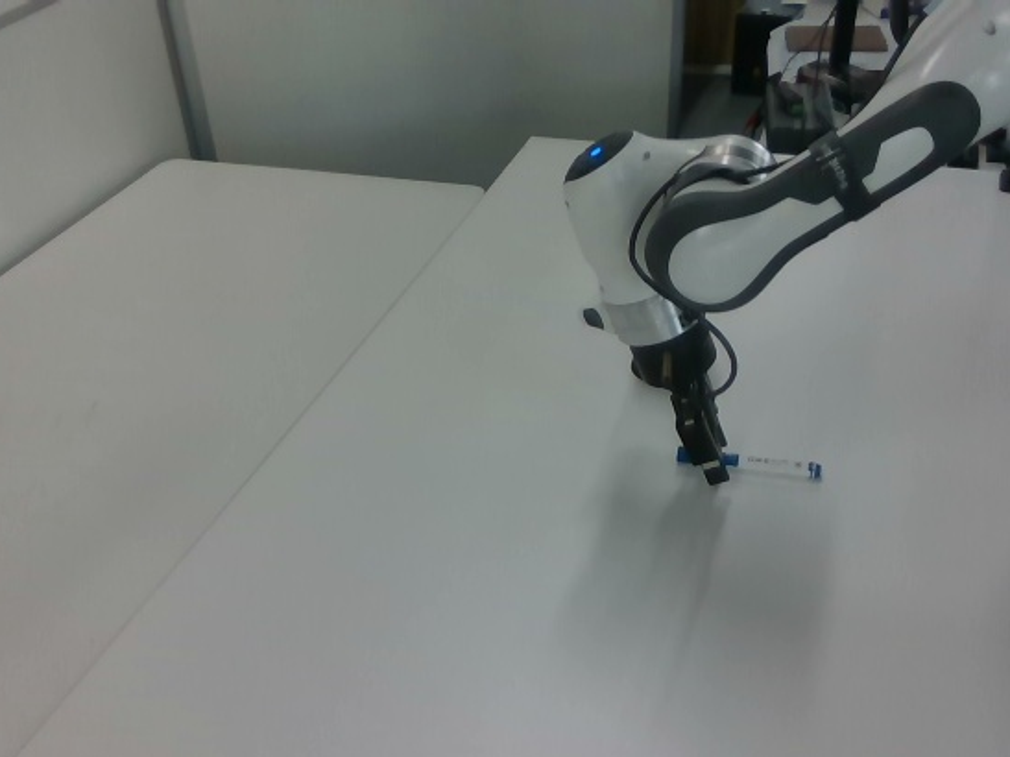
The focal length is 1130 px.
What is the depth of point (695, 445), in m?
1.065
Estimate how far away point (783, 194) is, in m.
0.845
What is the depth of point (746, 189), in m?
0.867
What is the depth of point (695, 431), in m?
1.052
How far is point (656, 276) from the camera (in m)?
0.913
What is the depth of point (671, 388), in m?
1.064
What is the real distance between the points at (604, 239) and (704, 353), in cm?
15.7
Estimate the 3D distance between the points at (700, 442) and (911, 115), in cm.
36.0
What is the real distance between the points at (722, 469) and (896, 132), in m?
0.396
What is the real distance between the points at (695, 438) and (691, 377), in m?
0.058
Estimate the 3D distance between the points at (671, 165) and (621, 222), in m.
0.062
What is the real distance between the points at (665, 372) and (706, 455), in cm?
9.2
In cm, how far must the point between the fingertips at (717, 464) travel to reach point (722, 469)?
3.8
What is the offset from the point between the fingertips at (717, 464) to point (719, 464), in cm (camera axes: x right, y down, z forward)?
-0.7, -0.1, -4.1
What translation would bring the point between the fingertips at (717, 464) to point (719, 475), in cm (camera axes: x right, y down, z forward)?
-0.8, 1.0, -4.2
